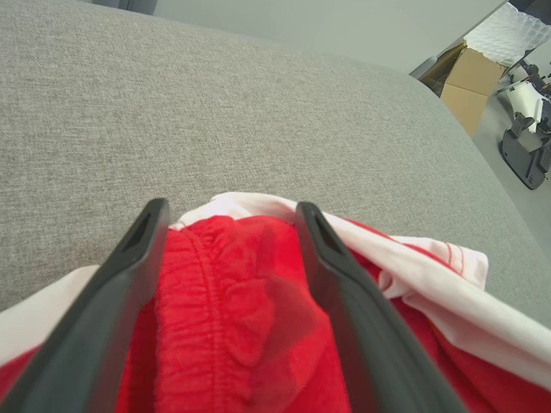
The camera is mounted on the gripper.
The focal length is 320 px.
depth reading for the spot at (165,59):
19 cm
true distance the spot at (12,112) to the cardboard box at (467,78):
132 cm
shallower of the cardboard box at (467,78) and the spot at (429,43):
the spot at (429,43)
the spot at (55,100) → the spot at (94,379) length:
14 cm
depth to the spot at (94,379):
6 cm
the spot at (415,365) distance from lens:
7 cm
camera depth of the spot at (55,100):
14 cm
